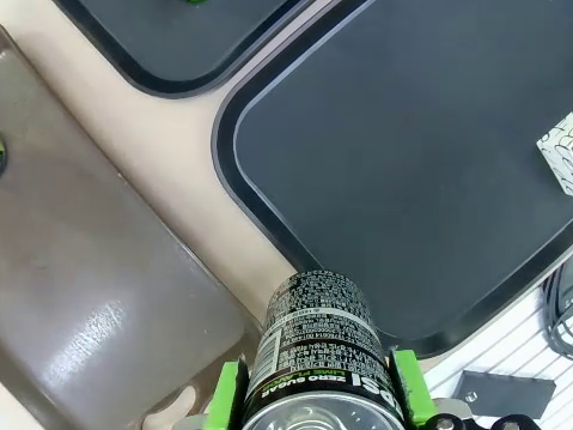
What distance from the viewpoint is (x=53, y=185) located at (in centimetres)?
34.2

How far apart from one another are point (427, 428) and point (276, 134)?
24.9cm

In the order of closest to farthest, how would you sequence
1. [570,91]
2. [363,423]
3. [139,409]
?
[363,423], [570,91], [139,409]

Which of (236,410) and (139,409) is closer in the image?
(236,410)

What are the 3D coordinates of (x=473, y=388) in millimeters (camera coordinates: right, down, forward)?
(243, 221, 494)

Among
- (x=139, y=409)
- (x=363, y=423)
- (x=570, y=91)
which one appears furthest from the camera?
(x=139, y=409)

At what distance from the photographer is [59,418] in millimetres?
394

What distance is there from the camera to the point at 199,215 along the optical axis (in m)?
0.34

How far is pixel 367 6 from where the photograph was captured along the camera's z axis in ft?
0.95

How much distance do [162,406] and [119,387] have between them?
1.87 inches

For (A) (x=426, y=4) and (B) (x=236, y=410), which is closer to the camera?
(B) (x=236, y=410)

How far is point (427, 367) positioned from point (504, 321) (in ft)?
0.67

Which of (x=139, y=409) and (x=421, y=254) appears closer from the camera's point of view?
(x=421, y=254)

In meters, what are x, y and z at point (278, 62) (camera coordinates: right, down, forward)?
(-0.006, -0.112, 0.305)

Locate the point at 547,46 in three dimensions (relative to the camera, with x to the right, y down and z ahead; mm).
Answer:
(202, -136, 279)

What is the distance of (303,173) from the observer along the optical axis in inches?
12.66

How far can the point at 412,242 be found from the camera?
32.4 centimetres

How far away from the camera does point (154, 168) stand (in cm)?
33.3

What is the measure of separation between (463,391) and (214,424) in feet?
1.60

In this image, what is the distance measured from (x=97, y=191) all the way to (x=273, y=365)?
0.27 meters

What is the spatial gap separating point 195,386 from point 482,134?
12.68 inches

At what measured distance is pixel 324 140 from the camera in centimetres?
31.5

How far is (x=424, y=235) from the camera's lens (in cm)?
32.2
